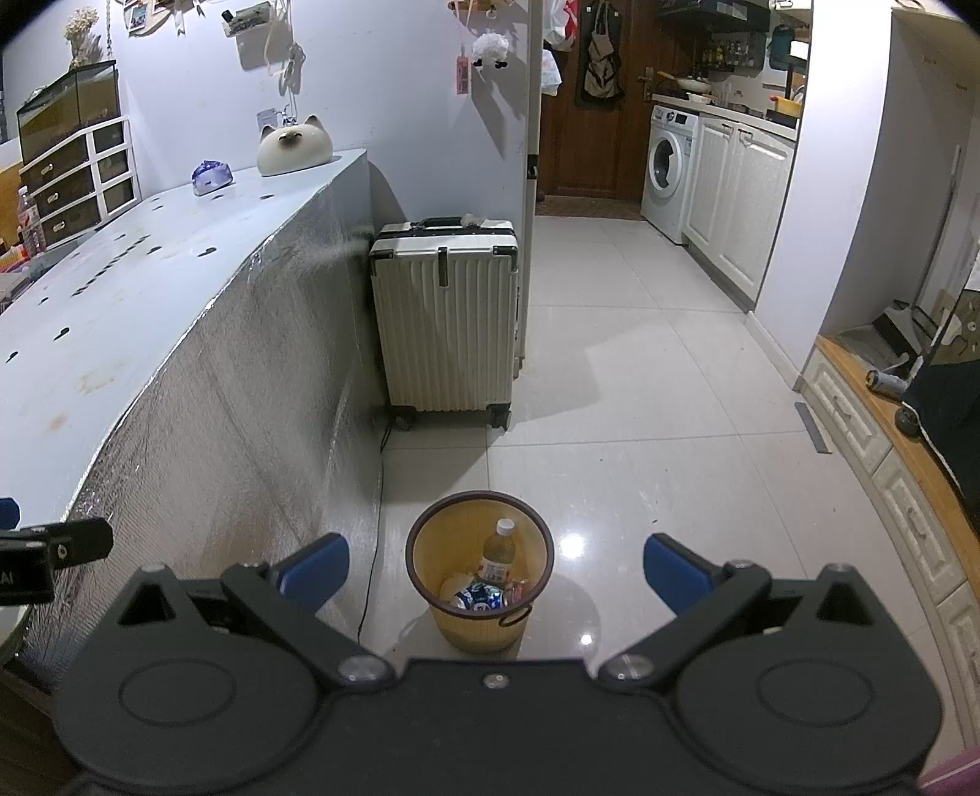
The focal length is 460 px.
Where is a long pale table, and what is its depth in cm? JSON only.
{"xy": [123, 294], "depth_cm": 40.6}
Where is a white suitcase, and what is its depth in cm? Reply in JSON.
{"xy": [446, 324], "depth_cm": 108.5}
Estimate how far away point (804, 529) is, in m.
1.03
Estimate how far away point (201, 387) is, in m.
0.35
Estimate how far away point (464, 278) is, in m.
1.00
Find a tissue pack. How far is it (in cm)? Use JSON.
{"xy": [211, 176], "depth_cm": 75.4}
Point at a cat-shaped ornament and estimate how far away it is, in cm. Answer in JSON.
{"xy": [294, 146], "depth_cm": 76.8}
